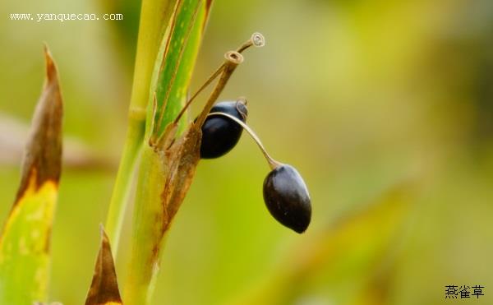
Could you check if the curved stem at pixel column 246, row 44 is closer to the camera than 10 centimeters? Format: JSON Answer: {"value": false}
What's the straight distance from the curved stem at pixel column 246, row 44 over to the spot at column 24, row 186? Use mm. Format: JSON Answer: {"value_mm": 48}
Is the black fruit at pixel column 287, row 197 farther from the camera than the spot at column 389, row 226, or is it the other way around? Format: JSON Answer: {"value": "spot at column 389, row 226"}
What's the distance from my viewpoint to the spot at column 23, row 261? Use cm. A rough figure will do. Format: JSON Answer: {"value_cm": 20}
